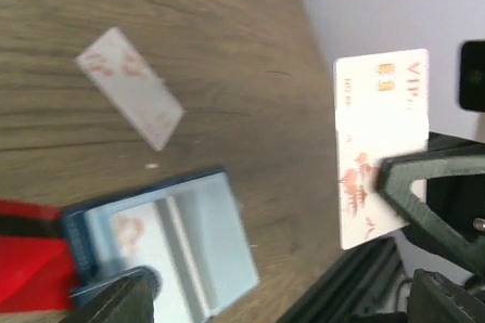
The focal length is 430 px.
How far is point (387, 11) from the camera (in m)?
0.739
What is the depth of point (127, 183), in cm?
28.1
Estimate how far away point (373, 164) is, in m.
0.192
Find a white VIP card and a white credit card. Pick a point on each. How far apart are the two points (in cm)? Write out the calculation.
White VIP card: pixel (112, 62), depth: about 30.4 cm
White credit card: pixel (381, 92), depth: about 18.6 cm
Offset across the image: about 16.8 cm
Depth offset = 30.4 - 18.6 = 11.8 cm
Total distance = sqrt(offset across the image^2 + depth offset^2) = sqrt(16.8^2 + 11.8^2) = 20.5 cm
